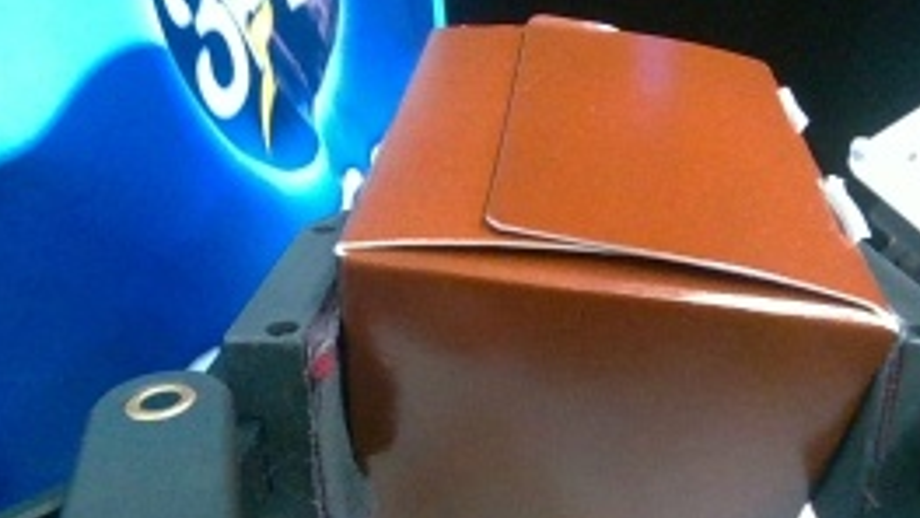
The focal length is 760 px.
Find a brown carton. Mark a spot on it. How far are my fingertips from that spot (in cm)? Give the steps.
Where the fingertips would meet: at (561, 293), depth ~ 11.4 cm
Brown carton: at (617, 320), depth ~ 7.3 cm
Ahead = object depth - fingertip depth = 7.3 - 11.4 = -4.1 cm
Right of the fingertips ~ 0.2 cm
Down from the fingertips ~ 0.0 cm
Distance = sqrt(ahead**2 + right**2 + down**2) = sqrt((-4.1)**2 + 0.2**2 + 0.0**2) = 4.1 cm
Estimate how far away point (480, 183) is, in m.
0.084
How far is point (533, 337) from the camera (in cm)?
7.4
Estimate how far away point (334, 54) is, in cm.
15.8
